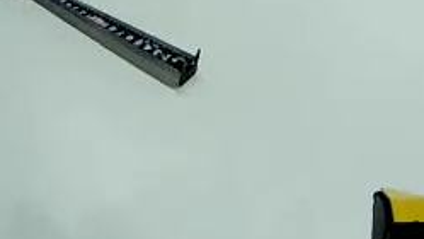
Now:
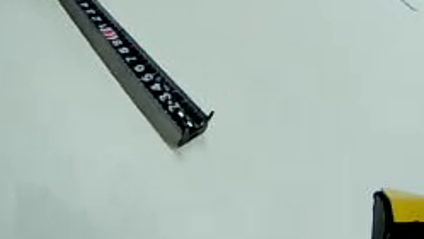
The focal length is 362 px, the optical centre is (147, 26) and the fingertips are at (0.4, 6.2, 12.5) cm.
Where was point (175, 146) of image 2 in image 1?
[176, 87]
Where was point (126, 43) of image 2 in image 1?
[112, 23]
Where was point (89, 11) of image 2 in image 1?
[73, 8]
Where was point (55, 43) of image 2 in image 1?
[49, 40]
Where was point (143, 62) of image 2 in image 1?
[131, 33]
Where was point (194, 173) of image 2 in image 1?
[197, 102]
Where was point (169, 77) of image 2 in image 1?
[156, 38]
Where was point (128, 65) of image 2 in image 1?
[120, 38]
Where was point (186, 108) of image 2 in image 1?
[177, 55]
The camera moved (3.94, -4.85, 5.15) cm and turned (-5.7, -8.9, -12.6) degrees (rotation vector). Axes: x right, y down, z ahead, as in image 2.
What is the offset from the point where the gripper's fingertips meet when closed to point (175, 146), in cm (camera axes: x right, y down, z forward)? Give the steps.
In image 1: (176, 87)
Lens distortion: small
Corrected for the turn = (176, 87) rotated by (5.7, 8.9, 12.6) degrees = (222, 63)
Disparity in y = 63 - 146 = -83 px
Pixels from centre = 63 - 26 = 37 px
Depth = (focal length · move down - pixels from centre · move ahead) / disparity = (362 · (-4.85) - 37 · 5.15) / (-83) = (-1755.7 - 190.55) / (-83) = -1946.25 / (-83) = 23.4 cm
Right of the camera ≈ 1.9 cm
Down from the camera ≈ 8.1 cm
Offset = (right, down, depth) - fingertips = (1.9, 8.1, 23.4) - (0.4, 6.2, 12.5) = (1.5, 1.9, 10.9) cm
Between the fingers? no
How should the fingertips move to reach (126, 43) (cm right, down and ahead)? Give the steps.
In image 1: (112, 23)
Lens distortion: small
Corrected for the turn = (112, 23) rotated by (5.7, 8.9, 12.6) degrees = (173, -14)
Disparity in y = -14 - 43 = -57 px
Pixels from centre = -14 - 26 = -40 px
Depth = (focal length · move down - pixels from centre · move ahead) / disparity = (362 · (-4.85) - (-40) · 5.15) / (-57) = (-1755.7 - (-206)) / (-57) = -1549.7 / (-57) = 27.2 cm
Right of the camera = (x - centre x) · depth / focal length = (126 - 147) · 27.2 / 362 = -1.6 cm
Down from the camera = (y - centre y) · depth / focal length = (43 - 26) · 27.2 / 362 = 1.3 cm
Offset = (right, down, depth) - fingertips = (-1.6, 1.3, 27.2) - (0.4, 6.2, 12.5) = (-2.0, -4.9, 14.7) cm
Between the fingers? no
